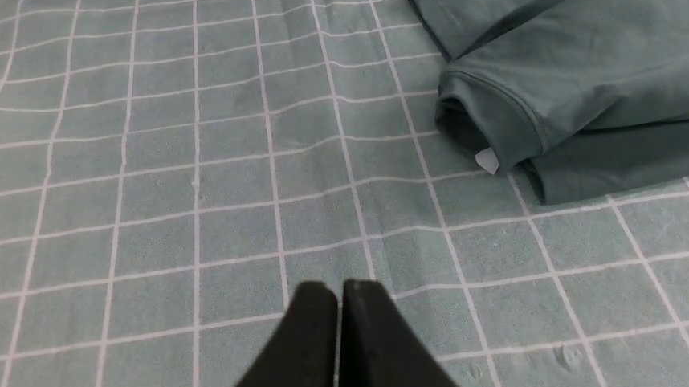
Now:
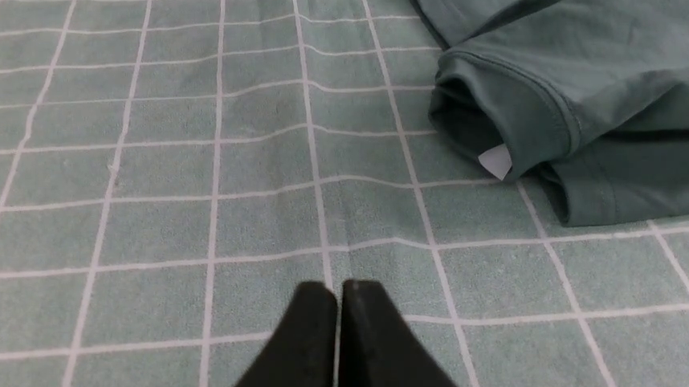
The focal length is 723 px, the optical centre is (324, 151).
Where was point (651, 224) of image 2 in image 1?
[609, 198]
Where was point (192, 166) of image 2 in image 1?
[255, 177]
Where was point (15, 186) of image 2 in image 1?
[125, 205]
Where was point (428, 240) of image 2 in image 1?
[441, 224]
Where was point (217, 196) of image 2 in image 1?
[278, 201]
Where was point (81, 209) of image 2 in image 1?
[178, 219]
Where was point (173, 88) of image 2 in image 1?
[229, 110]
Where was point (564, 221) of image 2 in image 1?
[542, 201]
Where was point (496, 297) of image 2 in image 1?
[493, 265]
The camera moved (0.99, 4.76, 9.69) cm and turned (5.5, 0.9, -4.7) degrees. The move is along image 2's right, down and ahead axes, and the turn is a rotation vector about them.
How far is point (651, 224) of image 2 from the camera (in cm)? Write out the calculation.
In image 1: (609, 198)
Lens distortion: small
Corrected for the turn = (609, 198) rotated by (-5.5, -0.9, 4.7) degrees = (592, 291)
Parallax in y = 291 - 224 = 67 px
Pixels from centre = 291 - 151 = 140 px
Depth = (focal length * move down - pixels from centre * move ahead) / parallax = (723 * 4.76 - 140 * 9.69) / 67 = (3441.48 - 1356.6) / 67 = 2084.88 / 67 = 31.1 cm
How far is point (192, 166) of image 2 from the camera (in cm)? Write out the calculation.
In image 1: (255, 177)
Lens distortion: small
Corrected for the turn = (255, 177) rotated by (-5.5, -0.9, 4.7) degrees = (238, 241)
Parallax in y = 241 - 166 = 75 px
Pixels from centre = 241 - 151 = 90 px
Depth = (focal length * move down - pixels from centre * move ahead) / parallax = (723 * 4.76 - 90 * 9.69) / 75 = (3441.48 - 872.1) / 75 = 2569.38 / 75 = 34.3 cm
